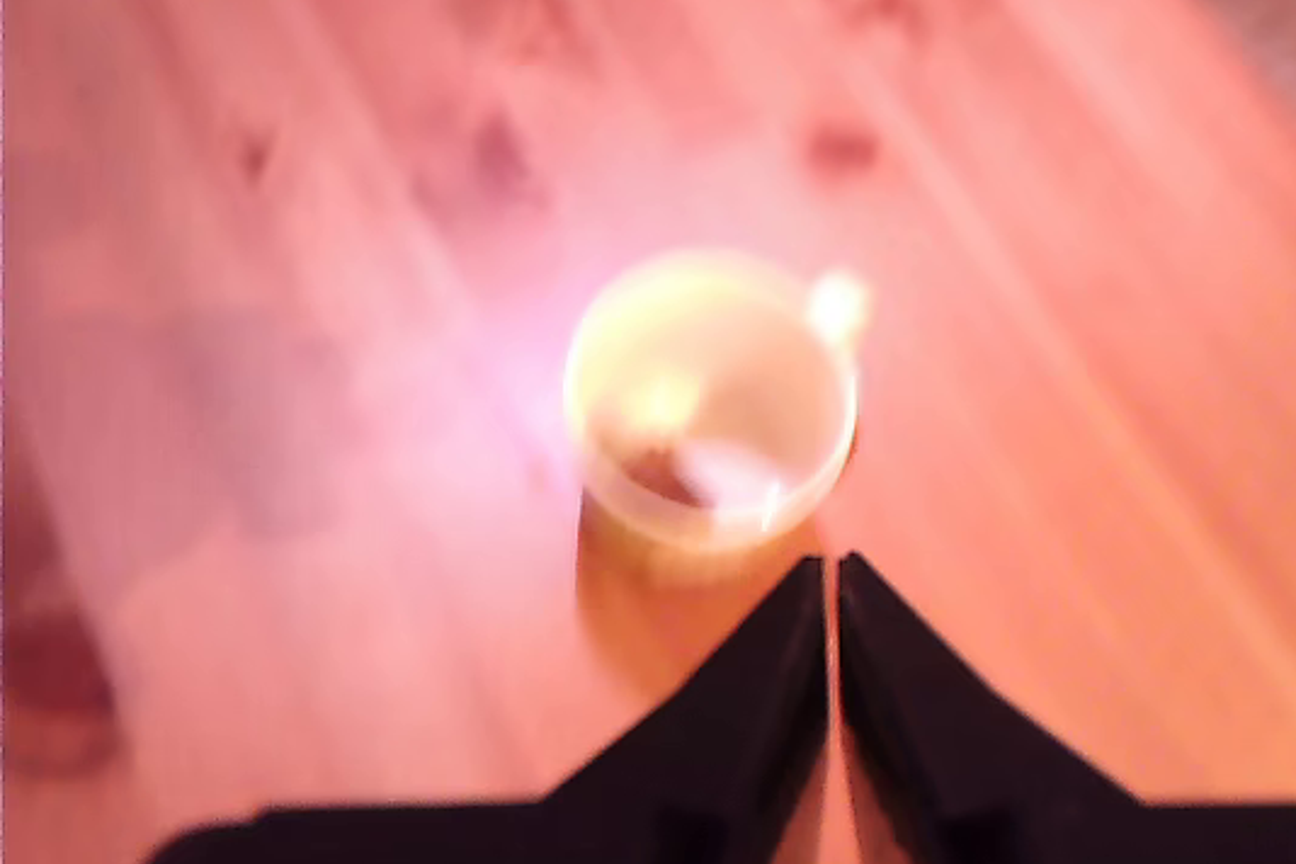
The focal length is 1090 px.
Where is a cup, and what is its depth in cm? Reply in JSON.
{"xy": [709, 391], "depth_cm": 35.3}
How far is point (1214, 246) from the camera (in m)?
0.45
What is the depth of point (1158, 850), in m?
0.05
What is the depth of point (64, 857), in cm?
29.7
